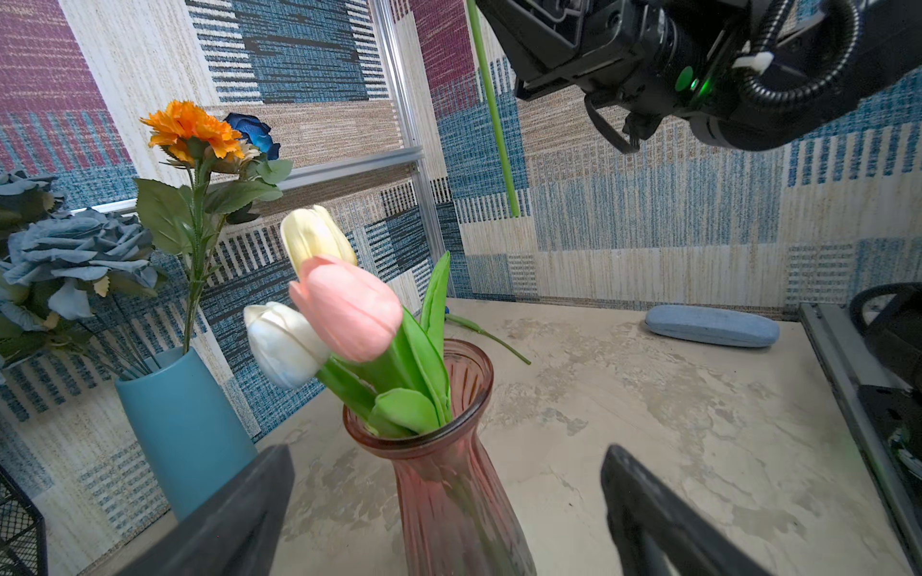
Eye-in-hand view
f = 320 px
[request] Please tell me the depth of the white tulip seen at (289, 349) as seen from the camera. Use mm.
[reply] approx. 155 mm
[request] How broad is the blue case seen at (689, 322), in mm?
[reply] approx. 54 mm
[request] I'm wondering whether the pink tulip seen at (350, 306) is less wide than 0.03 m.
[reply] no
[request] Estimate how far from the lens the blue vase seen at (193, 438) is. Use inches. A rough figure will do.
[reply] approx. 14 in
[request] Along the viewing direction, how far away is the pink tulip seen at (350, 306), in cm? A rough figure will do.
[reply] approx. 12 cm
